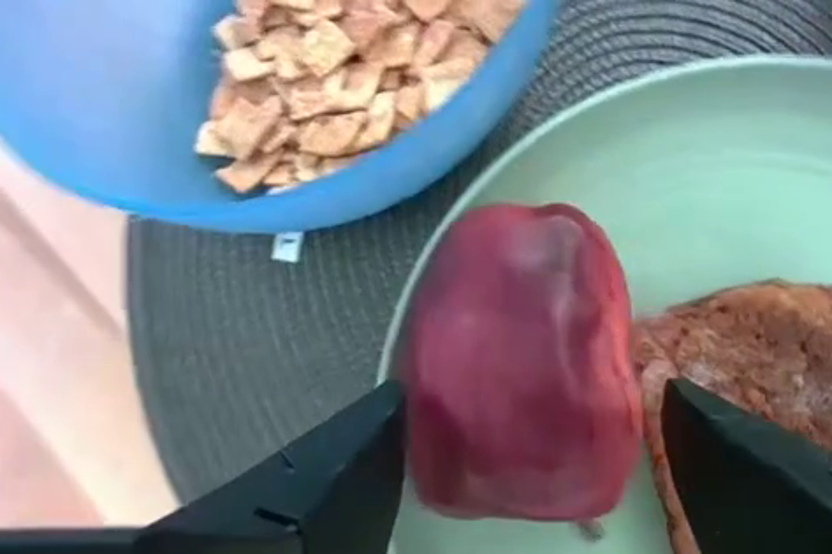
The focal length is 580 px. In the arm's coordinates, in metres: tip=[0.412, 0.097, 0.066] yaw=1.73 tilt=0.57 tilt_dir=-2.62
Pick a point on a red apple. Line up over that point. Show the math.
Red apple: at (516, 380)
Spot straight below the gripper: (553, 416)
Gap right in the image ≈ -0.007 m
Gap up in the image ≈ 0.007 m
Image right, in the arm's axes = (cos(yaw), sin(yaw)) = (cos(1.73), sin(1.73)) = (-0.159, 0.987)
Image up, in the arm's axes = (-sin(yaw), cos(yaw)) = (-0.987, -0.159)
Move = gap right × image right + gap up × image up = -0.007 × (-0.159, 0.987) + 0.007 × (-0.987, -0.159) = (-0.006, -0.008) m
Goal = tip + move = (0.412, 0.097) + (-0.006, -0.008) = (0.406, 0.089) m
Distance to move = √((-0.006)² + (-0.008)²) = 0.010 m
Lined up before moving (within 0.02 m)? 0.010 < 0.02, so yes
